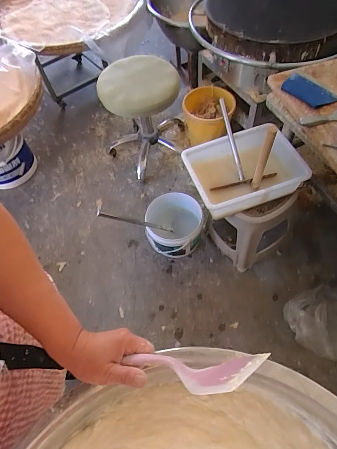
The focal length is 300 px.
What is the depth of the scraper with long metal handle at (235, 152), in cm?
104.1
